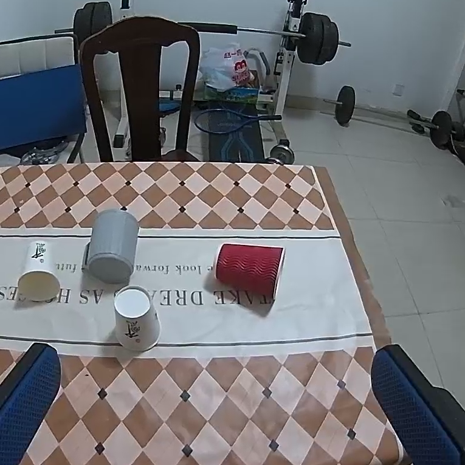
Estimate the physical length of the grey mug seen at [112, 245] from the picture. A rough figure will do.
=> around 13 cm
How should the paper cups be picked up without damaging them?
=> Grip gently to avoid crushing
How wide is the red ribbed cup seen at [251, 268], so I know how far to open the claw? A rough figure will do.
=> around 7 cm
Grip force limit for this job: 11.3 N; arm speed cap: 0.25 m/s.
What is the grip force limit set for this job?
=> The grip force limit is 11.3 N.
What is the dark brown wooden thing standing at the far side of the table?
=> It is a wooden chair with a tall back.
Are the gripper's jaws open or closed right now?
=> Wide open
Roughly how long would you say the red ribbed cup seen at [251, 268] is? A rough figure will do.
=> around 10 cm
